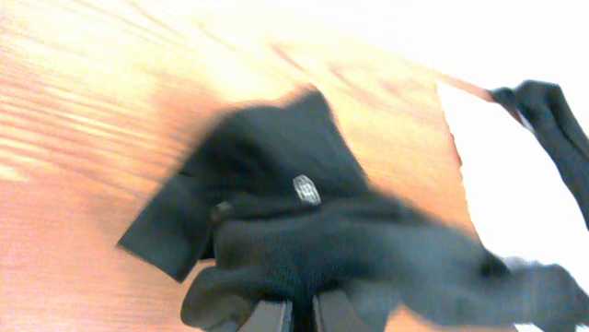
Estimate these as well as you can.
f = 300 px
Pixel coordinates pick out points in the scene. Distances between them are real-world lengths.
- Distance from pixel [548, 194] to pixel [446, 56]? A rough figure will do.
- approximately 30 centimetres
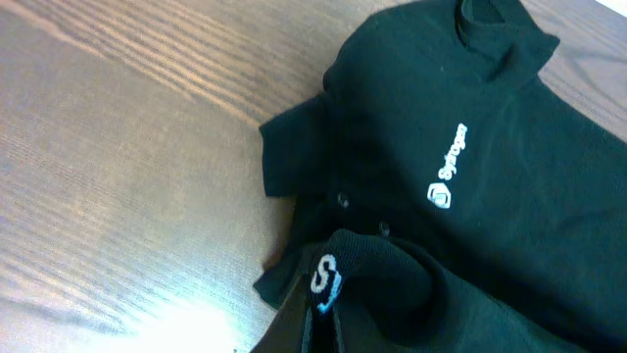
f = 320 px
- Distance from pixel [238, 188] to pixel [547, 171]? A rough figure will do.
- approximately 30 centimetres
